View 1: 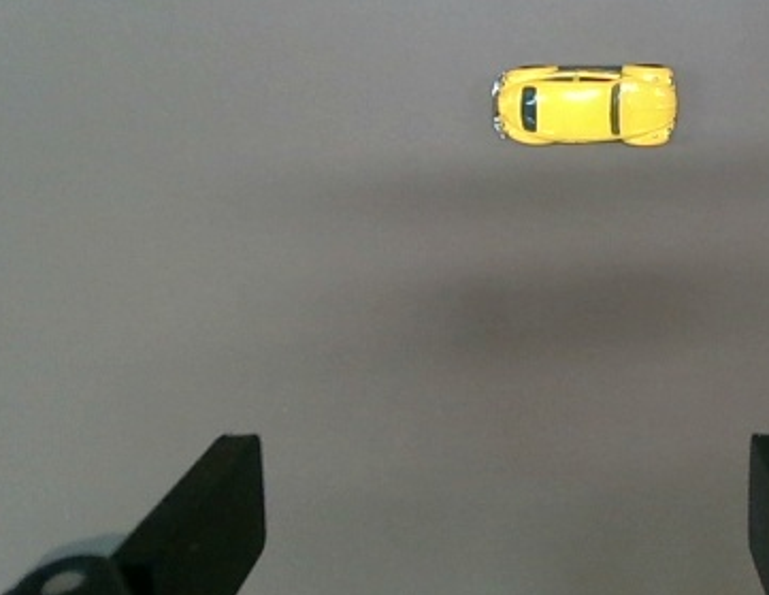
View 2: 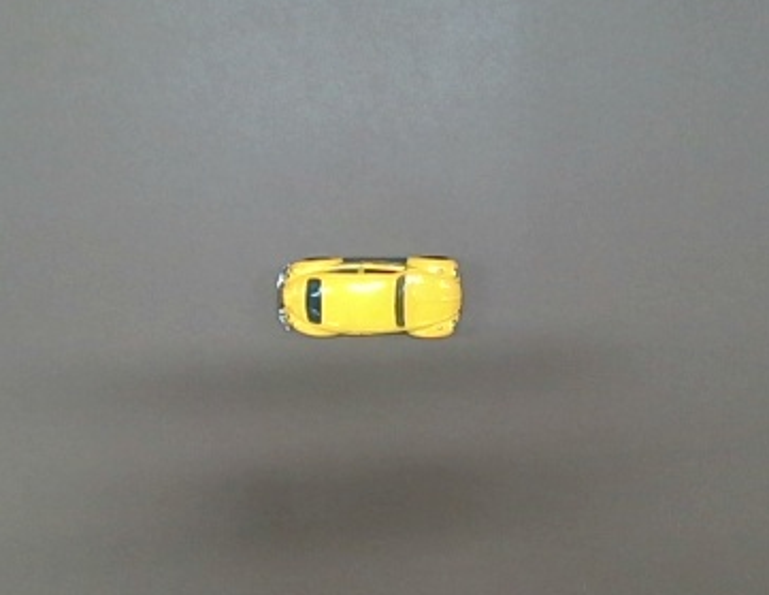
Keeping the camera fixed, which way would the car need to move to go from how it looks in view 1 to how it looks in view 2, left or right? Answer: left
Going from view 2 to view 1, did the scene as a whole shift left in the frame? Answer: no
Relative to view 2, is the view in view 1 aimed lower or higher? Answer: lower
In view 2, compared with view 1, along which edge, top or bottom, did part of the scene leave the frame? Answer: bottom
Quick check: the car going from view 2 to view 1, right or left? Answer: right
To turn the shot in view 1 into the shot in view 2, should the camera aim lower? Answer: no
